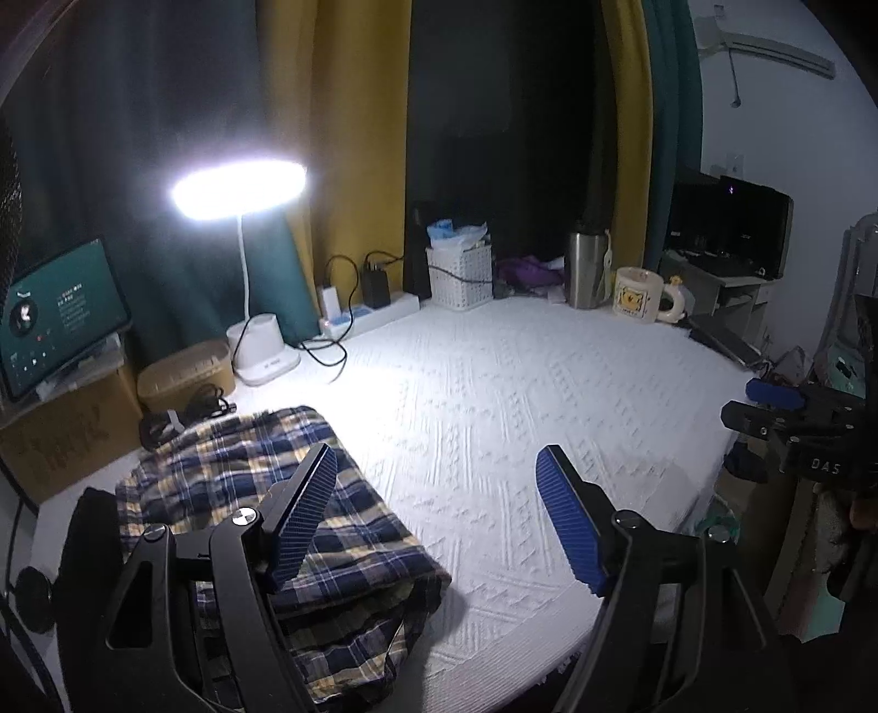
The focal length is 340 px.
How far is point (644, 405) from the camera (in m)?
0.36
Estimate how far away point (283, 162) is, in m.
0.31
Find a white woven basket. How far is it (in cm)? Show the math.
Pixel: (459, 295)
Edges: (430, 280), (491, 276)
Apparent size = sqrt((491 - 430)^2 + (280 - 276)^2) = 61 px
Actual size: about 11.8 cm
Depth = focal length * actual size / apparent size = 340 * 11.8 / 61 = 65.8 cm
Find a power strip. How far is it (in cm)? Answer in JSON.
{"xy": [404, 303], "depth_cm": 62.5}
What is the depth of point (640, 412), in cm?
35.3
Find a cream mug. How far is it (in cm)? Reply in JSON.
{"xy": [638, 288], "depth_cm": 50.2}
